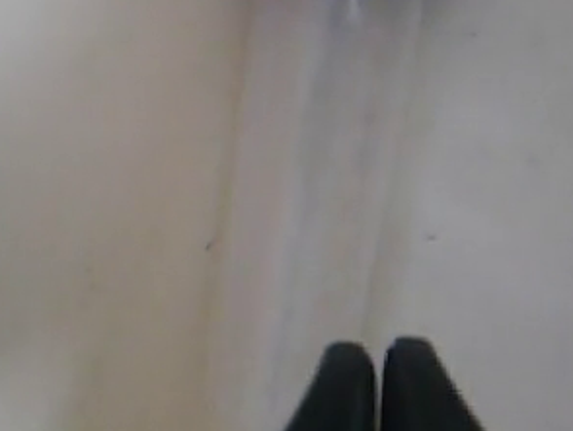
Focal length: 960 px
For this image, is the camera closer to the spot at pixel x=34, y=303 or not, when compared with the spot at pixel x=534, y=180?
Yep
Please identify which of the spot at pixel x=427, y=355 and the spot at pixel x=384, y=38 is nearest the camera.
The spot at pixel x=427, y=355
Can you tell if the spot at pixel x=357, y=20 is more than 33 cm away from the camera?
Nope
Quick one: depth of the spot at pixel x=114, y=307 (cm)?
Roughly 16.0 cm
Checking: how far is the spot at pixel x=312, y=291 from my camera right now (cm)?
Roughly 18.6 cm
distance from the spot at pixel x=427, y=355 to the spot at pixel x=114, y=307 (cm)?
Roughly 6.5 cm
